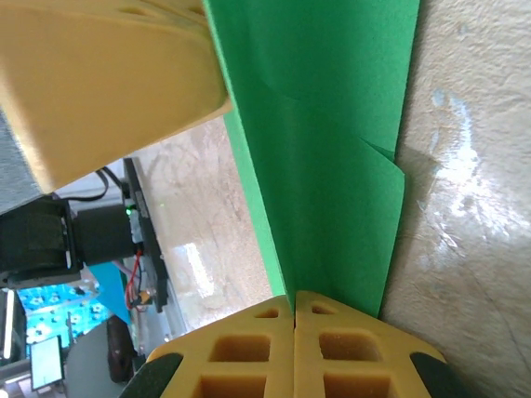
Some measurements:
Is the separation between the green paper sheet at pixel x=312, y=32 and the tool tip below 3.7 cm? Nope.
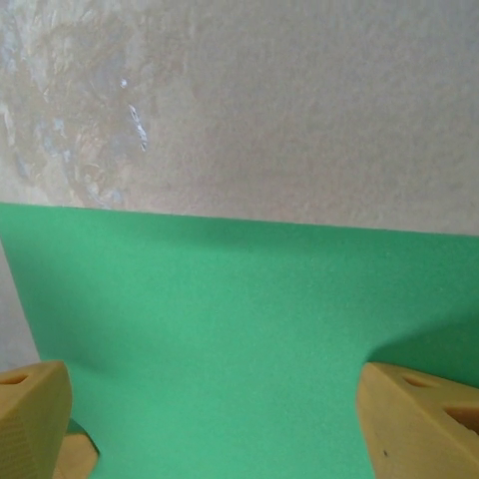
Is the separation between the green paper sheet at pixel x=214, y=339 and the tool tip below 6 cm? Yep.
